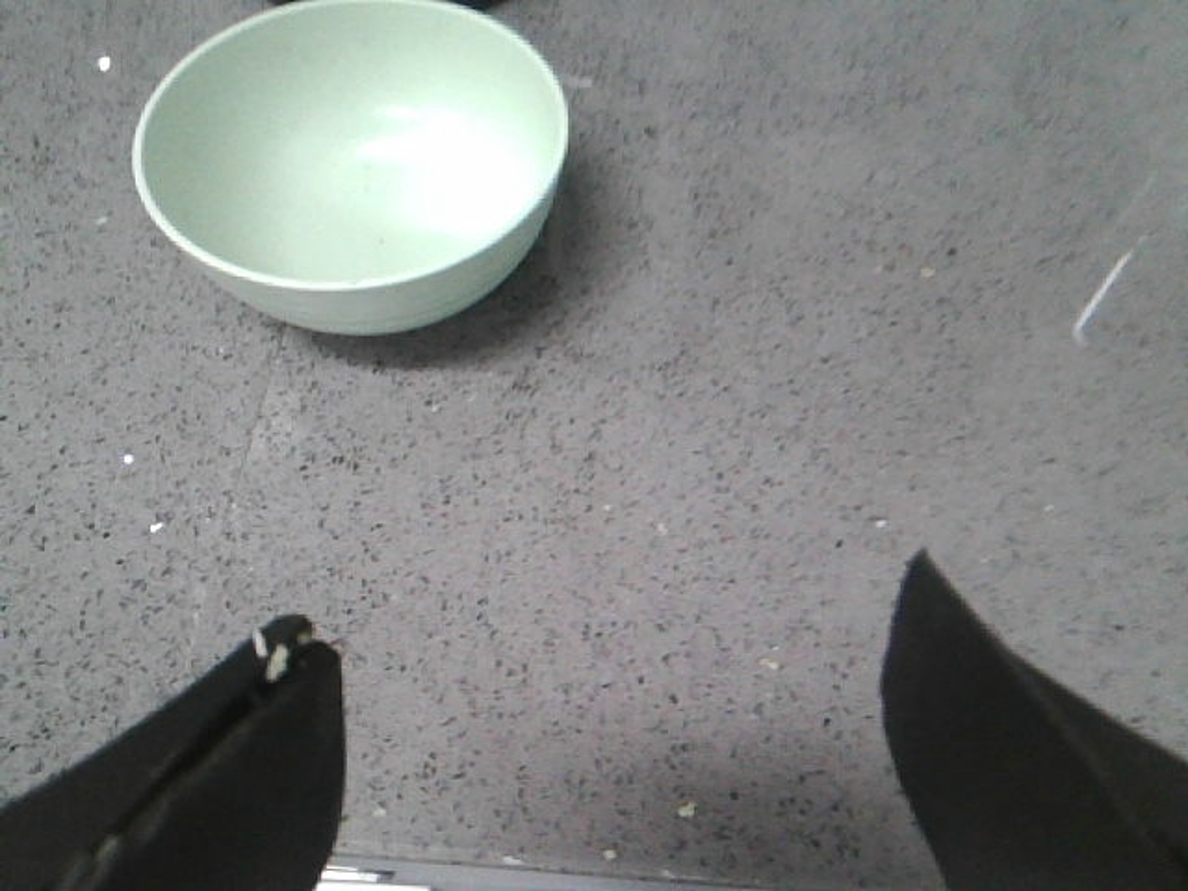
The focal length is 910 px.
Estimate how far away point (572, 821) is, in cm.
22.9
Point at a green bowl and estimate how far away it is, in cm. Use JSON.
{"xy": [349, 156], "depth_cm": 34.8}
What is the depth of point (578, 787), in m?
0.233
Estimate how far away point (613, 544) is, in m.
0.267
